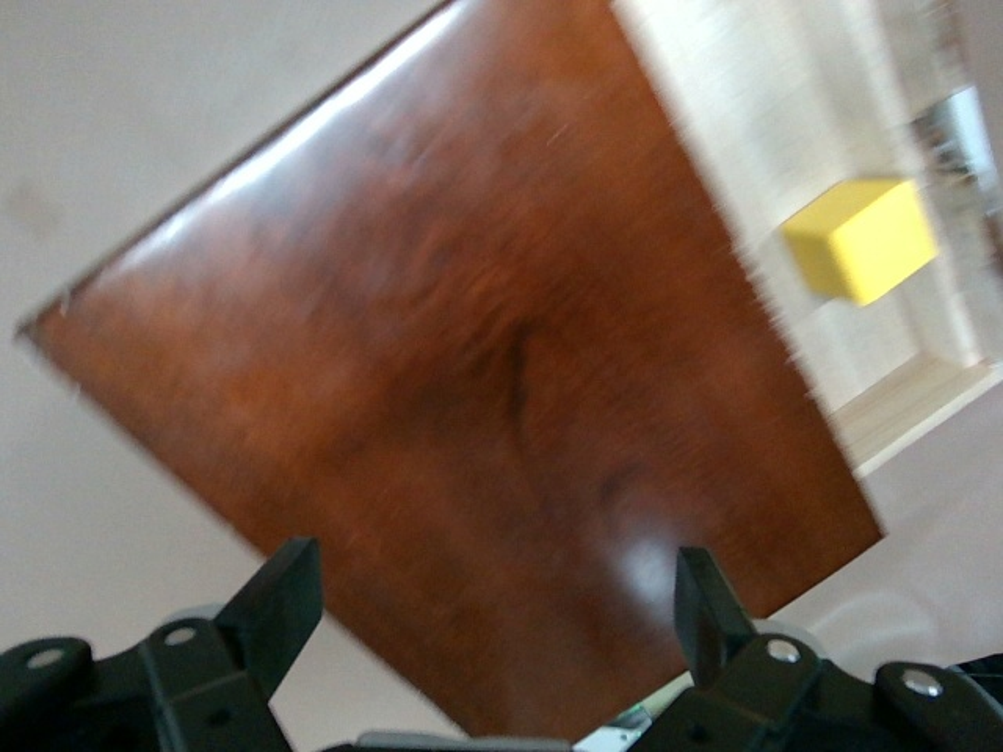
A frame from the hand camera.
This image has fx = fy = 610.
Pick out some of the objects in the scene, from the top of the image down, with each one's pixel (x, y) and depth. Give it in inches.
1. yellow cube: [858, 240]; 12.8 in
2. brown wooden cabinet: [477, 325]; 10.0 in

